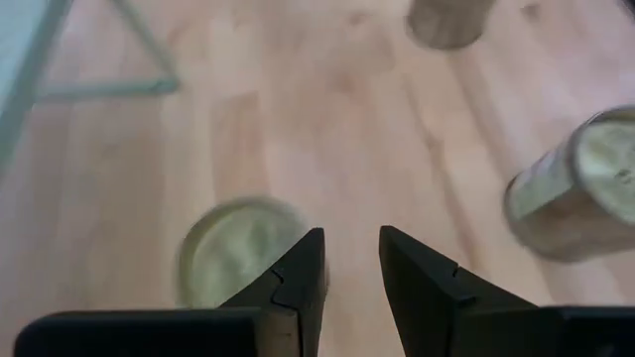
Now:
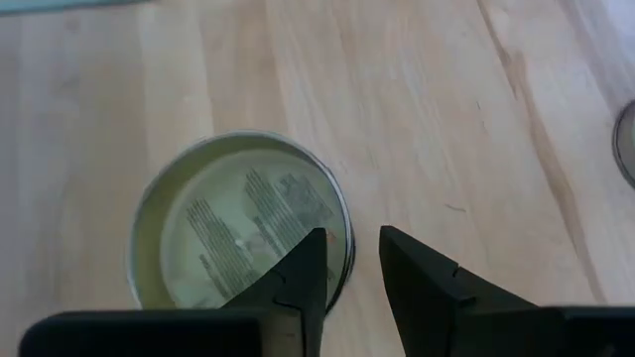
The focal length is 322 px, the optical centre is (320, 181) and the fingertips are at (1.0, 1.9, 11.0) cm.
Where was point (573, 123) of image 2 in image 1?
[477, 191]
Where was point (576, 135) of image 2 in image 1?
[479, 200]
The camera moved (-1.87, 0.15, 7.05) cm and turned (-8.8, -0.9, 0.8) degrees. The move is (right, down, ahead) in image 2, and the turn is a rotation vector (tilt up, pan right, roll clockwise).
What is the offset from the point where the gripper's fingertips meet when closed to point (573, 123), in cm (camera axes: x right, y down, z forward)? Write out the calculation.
Same point in image 1: (477, 191)
Lens distortion: small
With the camera's turn undone = (477, 191) rotated by (8.8, 0.9, -0.8) degrees = (484, 139)
Disparity in x = 484 - 573 = -89 px
Pixels from centre = 484 - 320 = 164 px
Depth = (focal length × move right - pixels from centre × move ahead) / disparity = (322 × (-1.87) - 164 × 7.05) / (-89) = (-602.14 - 1156.2) / (-89) = -1758.34 / (-89) = 19.8 cm
Right of the camera ≈ 15.8 cm
Down from the camera ≈ -3.6 cm
From the fingertips = (right, down, depth) - fingertips = (15.8, -3.6, 19.8) - (1.0, 1.9, 11.0) = (14.8, -5.5, 8.8) cm
Between the fingers? no
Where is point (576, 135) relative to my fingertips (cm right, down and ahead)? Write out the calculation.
Same point in image 1: (479, 200)
Lens distortion: small
With the camera's turn undone = (479, 200) rotated by (8.8, 0.9, -0.8) degrees = (486, 148)
Disparity in x = 486 - 576 = -90 px
Pixels from centre = 486 - 320 = 166 px
Depth = (focal length × move right - pixels from centre × move ahead) / disparity = (322 × (-1.87) - 166 × 7.05) / (-90) = (-602.14 - 1170.3) / (-90) = -1772.44 / (-90) = 19.7 cm
Right of the camera ≈ 15.9 cm
Down from the camera ≈ -2.9 cm
From the fingertips = (right, down, depth) - fingertips = (15.9, -2.9, 19.7) - (1.0, 1.9, 11.0) = (14.9, -4.8, 8.7) cm
Between the fingers? no
